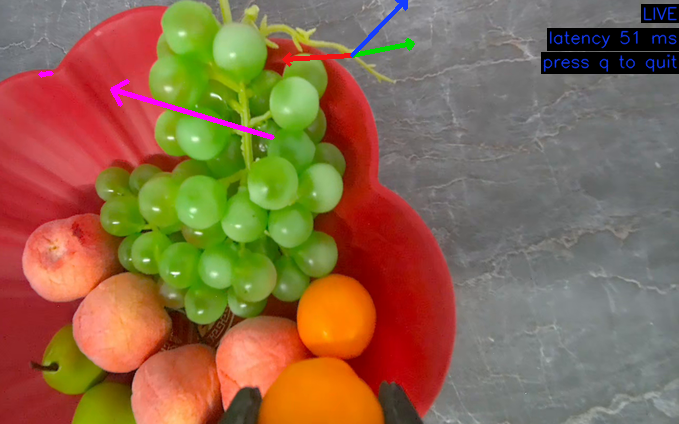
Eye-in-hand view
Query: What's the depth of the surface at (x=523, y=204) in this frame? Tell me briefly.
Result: That's 180 millimetres.
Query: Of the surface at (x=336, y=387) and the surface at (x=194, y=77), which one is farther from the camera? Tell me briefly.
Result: That's the surface at (x=194, y=77).
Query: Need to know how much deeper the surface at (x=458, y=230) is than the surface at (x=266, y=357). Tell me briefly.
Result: Just about 41 millimetres.
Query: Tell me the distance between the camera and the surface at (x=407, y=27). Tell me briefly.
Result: It's about 200 millimetres away.
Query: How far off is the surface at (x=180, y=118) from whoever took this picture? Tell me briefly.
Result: The depth is 127 millimetres.
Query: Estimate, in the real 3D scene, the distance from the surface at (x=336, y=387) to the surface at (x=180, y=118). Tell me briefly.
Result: Best guess: 101 millimetres.
